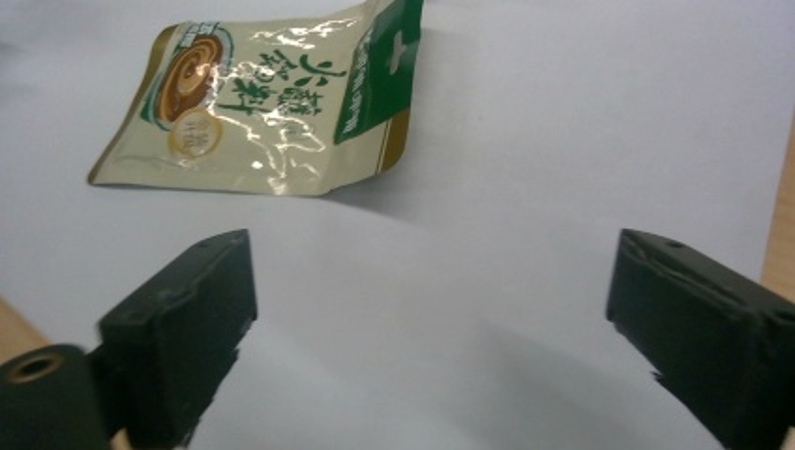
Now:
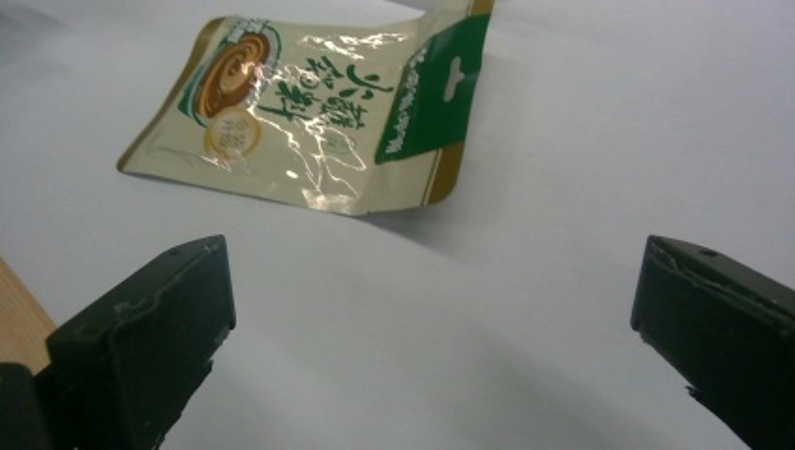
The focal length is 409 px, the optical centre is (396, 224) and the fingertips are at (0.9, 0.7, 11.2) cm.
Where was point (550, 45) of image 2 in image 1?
[490, 13]
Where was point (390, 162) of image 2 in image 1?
[348, 140]
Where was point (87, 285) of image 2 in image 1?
[70, 297]
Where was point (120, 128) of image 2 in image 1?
[87, 143]
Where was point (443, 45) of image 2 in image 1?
[385, 23]
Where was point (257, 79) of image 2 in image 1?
[213, 79]
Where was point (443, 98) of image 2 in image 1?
[389, 72]
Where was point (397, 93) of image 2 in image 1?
[350, 76]
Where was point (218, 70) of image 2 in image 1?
[174, 75]
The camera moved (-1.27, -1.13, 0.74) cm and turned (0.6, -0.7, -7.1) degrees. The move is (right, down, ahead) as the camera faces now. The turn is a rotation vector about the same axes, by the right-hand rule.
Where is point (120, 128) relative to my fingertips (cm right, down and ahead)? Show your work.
In image 1: (87, 143)
Lens distortion: small
Corrected for the turn = (87, 143) rotated by (-0.6, 0.7, 7.1) degrees = (107, 111)
Shift in y = 111 − 128 = -17 px
Pixels from centre = 111 − 224 = -113 px
Depth = (focal length × move down − pixels from centre × move ahead) / shift = (409 × (-1.13) − (-113) × 0.74) / (-17) = (-462.17 − (-83.62)) / (-17) = -378.55 / (-17) = 22.3 cm
Right of the camera = (x − centre x) × depth / focal length = (120 − 396) × 22.3 / 409 = -15.0 cm
Down from the camera = (y − centre y) × depth / focal length = (128 − 224) × 22.3 / 409 = -5.2 cm
Offset = (right, down, depth) − fingertips = (-15.0, -5.2, 22.3) − (0.9, 0.7, 11.2) = (-15.9, -5.9, 11.1) cm
Between the fingers? no
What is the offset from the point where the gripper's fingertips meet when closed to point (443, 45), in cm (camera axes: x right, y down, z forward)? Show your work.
In image 1: (385, 23)
Lens distortion: small
Corrected for the turn = (385, 23) rotated by (-0.6, 0.7, 7.1) degrees = (415, 29)
Shift in x = 415 − 443 = -28 px
Pixels from centre = 415 − 396 = 19 px
Depth = (focal length × move right − pixels from centre × move ahead) / shift = (409 × (-1.27) − 19 × 0.74) / (-28) = (-519.43 − 14.06) / (-28) = -533.49 / (-28) = 19.1 cm
Right of the camera = (x − centre x) × depth / focal length = (443 − 396) × 19.1 / 409 = 2.2 cm
Down from the camera = (y − centre y) × depth / focal length = (45 − 224) × 19.1 / 409 = -8.4 cm
Offset = (right, down, depth) − fingertips = (2.2, -8.4, 19.1) − (0.9, 0.7, 11.2) = (1.3, -9.1, 7.9) cm
Between the fingers? no
